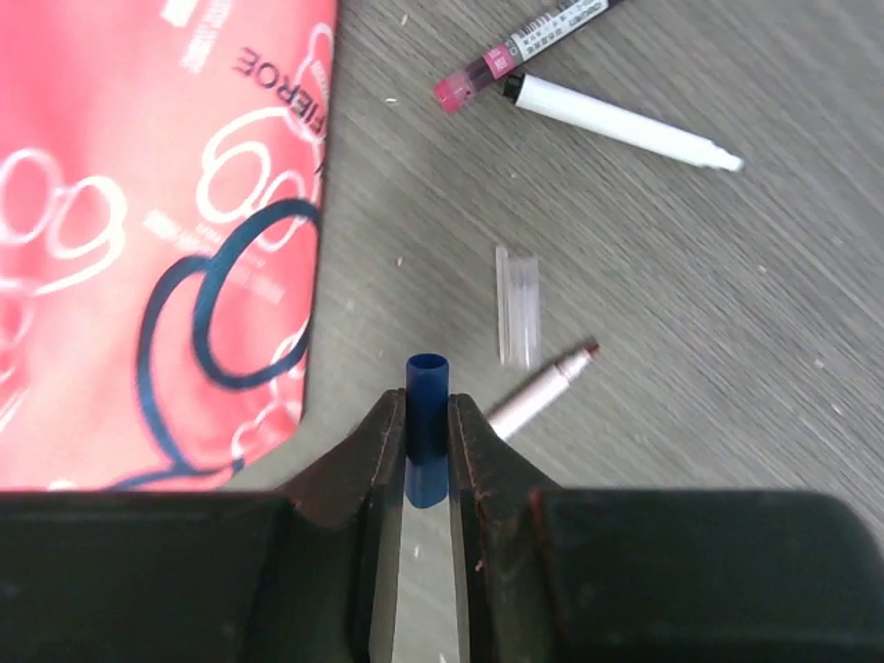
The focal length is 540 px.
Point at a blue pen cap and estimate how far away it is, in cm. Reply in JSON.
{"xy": [427, 377], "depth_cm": 12.9}
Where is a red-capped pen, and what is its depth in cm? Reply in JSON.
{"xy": [517, 50], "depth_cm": 16.8}
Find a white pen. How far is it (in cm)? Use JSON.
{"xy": [623, 126], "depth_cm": 17.6}
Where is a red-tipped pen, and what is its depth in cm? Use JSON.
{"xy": [542, 392], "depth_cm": 20.2}
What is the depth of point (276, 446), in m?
0.22
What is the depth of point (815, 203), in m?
0.19
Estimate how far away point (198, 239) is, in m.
0.16
